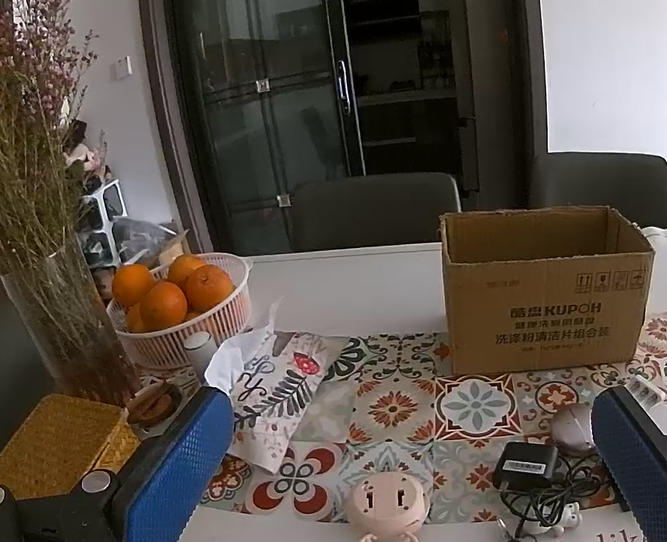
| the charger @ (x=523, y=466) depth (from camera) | 12.8 in |
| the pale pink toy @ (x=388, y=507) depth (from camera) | 12.6 in |
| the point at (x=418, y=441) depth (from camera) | 16.5 in |
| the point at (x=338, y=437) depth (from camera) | 17.6 in |
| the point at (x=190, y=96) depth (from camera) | 68.2 in |
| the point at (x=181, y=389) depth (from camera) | 21.5 in |
